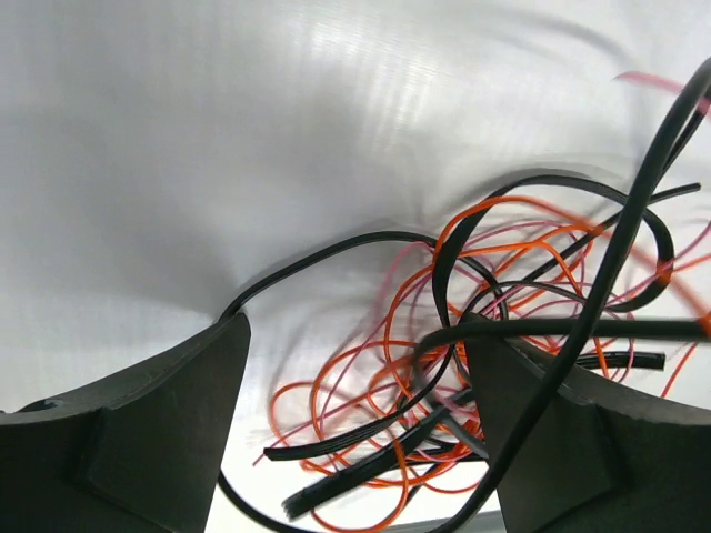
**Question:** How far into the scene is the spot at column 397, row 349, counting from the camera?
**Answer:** 17.4 centimetres

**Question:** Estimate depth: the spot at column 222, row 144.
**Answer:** 12.0 centimetres

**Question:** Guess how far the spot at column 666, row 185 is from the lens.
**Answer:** 17.3 centimetres

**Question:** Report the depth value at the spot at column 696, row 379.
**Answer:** 25.6 centimetres

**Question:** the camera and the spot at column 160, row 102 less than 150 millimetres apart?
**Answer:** yes

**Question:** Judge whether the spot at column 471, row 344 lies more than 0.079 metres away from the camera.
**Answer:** yes

